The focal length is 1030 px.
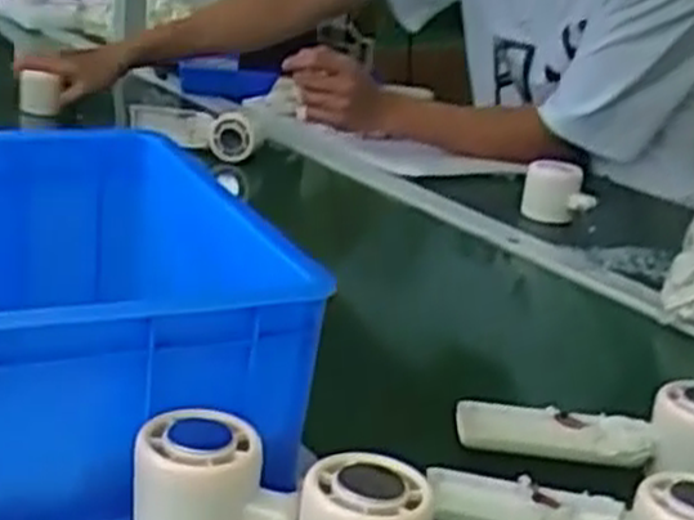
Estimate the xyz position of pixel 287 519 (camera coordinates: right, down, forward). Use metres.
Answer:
(-0.026, 0.113, 0.444)

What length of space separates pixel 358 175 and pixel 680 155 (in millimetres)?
425

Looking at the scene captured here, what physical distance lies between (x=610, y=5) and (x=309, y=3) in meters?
0.393

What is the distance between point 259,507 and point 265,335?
0.266 feet

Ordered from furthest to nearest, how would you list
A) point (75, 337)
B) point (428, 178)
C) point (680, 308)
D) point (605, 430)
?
point (428, 178)
point (680, 308)
point (605, 430)
point (75, 337)

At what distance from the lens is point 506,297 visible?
1.380m

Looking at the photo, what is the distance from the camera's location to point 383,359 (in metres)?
1.570

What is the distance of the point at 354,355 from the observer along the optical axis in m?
1.599

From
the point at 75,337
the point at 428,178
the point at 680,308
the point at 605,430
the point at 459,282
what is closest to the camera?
the point at 75,337

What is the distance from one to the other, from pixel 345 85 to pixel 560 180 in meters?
0.260

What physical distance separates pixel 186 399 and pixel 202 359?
0.022 meters

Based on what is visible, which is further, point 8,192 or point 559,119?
point 559,119

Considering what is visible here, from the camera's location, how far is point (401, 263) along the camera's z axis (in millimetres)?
1438

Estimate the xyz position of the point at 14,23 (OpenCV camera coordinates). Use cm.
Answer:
(-62.0, -44.1, 192.2)

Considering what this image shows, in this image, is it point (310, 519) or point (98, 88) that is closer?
point (310, 519)

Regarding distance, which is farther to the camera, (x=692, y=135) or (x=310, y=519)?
(x=692, y=135)

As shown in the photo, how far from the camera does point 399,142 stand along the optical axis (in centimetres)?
127.5

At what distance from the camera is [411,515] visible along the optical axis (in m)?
0.419

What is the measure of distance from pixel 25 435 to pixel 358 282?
3.576 ft

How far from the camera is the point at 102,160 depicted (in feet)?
2.039

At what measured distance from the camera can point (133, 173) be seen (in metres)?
0.631

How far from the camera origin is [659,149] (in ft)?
4.393

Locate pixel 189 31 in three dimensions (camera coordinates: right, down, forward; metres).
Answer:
(-0.208, -0.302, 1.376)
